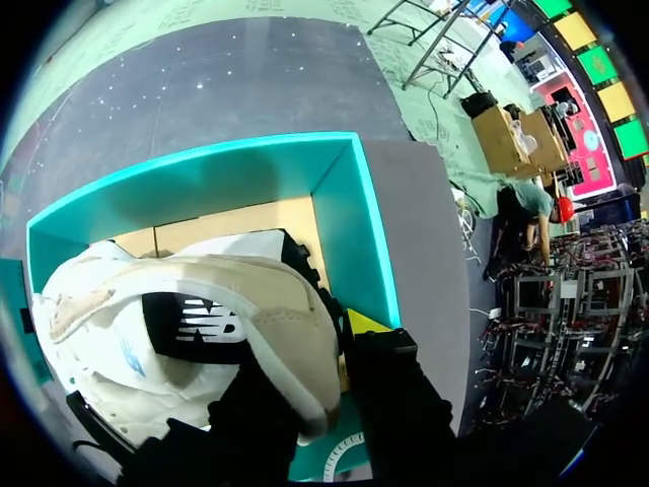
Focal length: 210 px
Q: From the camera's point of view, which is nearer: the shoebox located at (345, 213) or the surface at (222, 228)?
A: The shoebox located at (345, 213)
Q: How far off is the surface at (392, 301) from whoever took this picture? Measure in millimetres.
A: Roughly 138 millimetres
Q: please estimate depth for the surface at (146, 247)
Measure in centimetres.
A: Roughly 19.8 centimetres
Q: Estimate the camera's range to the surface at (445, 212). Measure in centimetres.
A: Roughly 35.3 centimetres
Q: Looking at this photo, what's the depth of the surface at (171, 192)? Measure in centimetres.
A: Roughly 14.1 centimetres
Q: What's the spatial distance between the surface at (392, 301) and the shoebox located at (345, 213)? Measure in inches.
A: Roughly 3.2 inches
